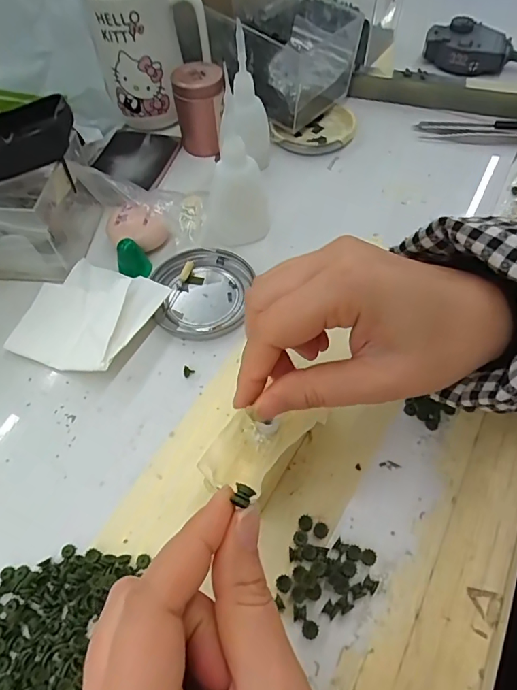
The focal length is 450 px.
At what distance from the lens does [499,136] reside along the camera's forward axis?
413mm

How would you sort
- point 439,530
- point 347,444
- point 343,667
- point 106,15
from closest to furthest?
point 343,667 → point 439,530 → point 347,444 → point 106,15

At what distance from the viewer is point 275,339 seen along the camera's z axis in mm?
189

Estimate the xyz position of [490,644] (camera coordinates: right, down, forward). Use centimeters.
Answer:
(10.9, 14.1, 21.0)

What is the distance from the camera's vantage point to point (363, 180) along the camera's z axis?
15.59 inches

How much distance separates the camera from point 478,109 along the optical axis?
0.441m

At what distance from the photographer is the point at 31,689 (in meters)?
0.203

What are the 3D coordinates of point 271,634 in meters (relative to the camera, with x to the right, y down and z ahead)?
(0.004, 0.088, 0.136)

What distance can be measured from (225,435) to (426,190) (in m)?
0.290

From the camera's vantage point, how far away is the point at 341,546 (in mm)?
233

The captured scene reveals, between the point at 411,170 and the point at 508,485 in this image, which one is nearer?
the point at 508,485

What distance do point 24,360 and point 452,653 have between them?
0.299 meters

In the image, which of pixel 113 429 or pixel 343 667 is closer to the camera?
pixel 343 667

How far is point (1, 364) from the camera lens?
30.5 centimetres

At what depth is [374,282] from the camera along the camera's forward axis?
0.178 meters

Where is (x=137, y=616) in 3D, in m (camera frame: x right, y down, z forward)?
(-0.034, 0.075, 0.125)

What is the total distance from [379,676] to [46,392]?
24.4cm

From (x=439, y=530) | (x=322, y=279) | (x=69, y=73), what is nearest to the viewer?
(x=322, y=279)

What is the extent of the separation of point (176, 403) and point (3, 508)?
112 millimetres

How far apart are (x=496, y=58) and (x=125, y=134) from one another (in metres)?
0.388

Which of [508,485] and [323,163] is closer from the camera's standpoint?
[508,485]

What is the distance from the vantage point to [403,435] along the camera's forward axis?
0.878 ft

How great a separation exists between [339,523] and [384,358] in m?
0.105
